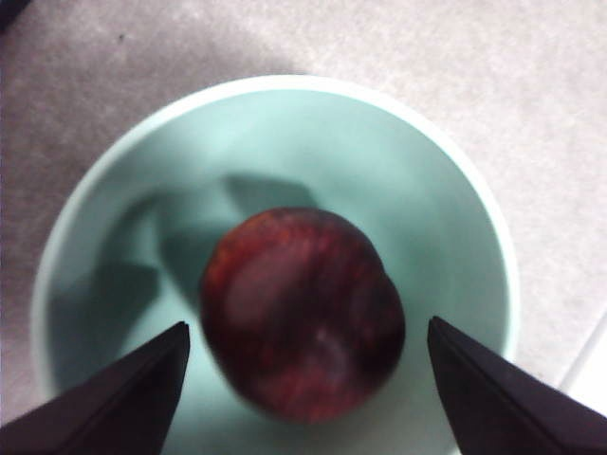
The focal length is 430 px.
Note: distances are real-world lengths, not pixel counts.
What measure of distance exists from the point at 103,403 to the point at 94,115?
10.4 centimetres

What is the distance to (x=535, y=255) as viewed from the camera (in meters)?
0.19

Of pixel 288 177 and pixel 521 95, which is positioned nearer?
pixel 288 177

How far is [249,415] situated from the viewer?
0.495ft

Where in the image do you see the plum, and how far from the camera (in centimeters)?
(301,322), 10.4 centimeters

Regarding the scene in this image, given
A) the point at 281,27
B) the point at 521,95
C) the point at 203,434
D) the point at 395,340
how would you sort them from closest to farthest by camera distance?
the point at 395,340 < the point at 203,434 < the point at 281,27 < the point at 521,95

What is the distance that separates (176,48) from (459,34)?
11.1cm

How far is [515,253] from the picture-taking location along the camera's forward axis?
18.5 centimetres

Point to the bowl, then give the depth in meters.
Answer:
[285,85], 0.105 meters

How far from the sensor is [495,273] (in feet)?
0.42

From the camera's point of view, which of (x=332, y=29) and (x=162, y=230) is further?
(x=332, y=29)

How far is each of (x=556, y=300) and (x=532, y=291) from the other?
0.01m

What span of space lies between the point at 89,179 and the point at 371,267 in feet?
0.23

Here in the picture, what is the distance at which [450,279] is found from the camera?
142 mm

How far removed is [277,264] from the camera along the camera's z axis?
0.11 metres

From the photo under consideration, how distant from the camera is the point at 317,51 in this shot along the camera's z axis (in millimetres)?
163

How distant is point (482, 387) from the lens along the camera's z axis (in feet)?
0.29

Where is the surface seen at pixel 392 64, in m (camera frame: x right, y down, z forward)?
(0.032, -0.064, 0.170)

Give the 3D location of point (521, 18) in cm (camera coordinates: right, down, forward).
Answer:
(8.8, -8.8, 18.0)
